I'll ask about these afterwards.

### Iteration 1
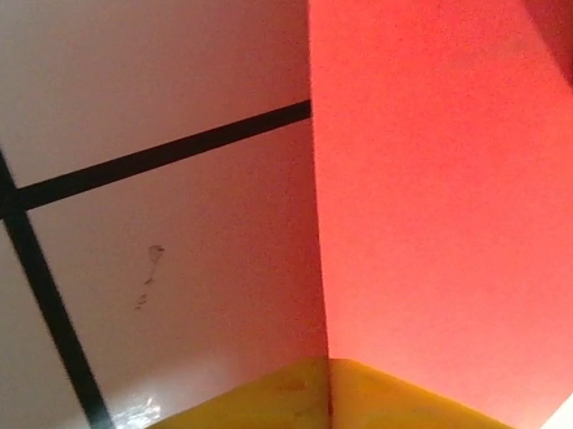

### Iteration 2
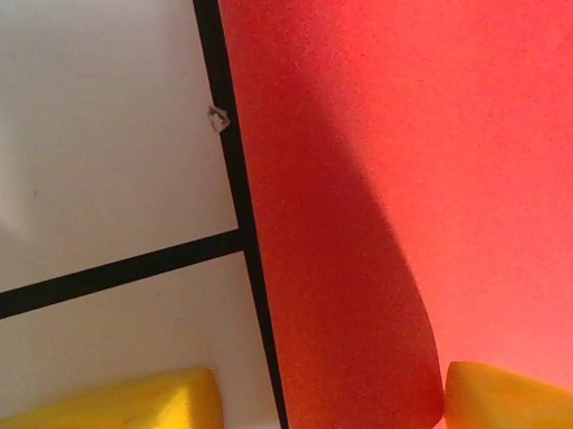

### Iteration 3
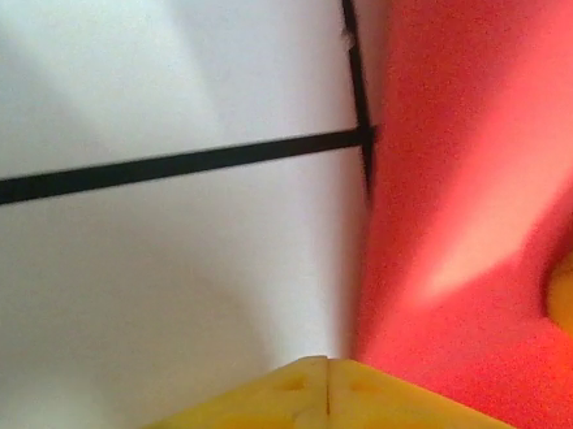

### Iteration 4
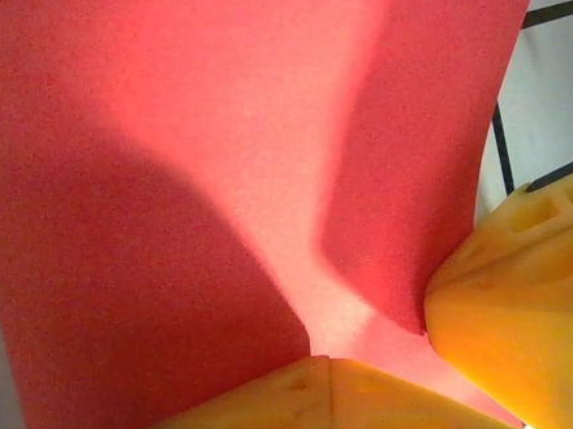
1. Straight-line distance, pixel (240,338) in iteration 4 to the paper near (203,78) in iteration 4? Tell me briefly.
Around 4.3 centimetres, point to point.
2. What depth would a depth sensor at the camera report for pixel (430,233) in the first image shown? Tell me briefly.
Approximately 14.2 centimetres.

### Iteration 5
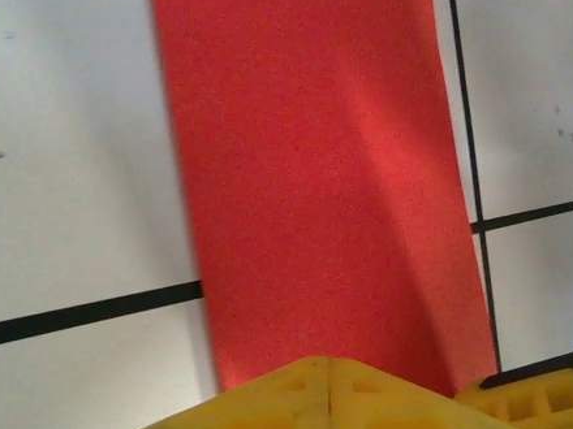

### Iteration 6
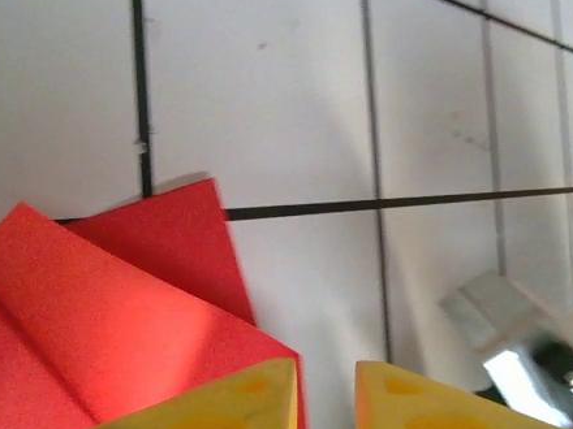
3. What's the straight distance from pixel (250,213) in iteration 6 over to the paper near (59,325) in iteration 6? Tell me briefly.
Looks like 6.5 centimetres.
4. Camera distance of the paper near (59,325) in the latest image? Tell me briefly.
Looks like 13.2 centimetres.
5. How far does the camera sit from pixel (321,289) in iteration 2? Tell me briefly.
Maybe 9.3 centimetres.
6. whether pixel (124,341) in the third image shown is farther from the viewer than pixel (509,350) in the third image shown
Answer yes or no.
No.
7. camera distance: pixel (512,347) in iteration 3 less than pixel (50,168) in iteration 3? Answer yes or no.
No.
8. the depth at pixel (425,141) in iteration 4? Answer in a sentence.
Its depth is about 10.5 centimetres.
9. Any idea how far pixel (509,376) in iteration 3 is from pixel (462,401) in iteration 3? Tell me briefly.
Close to 1.9 centimetres.
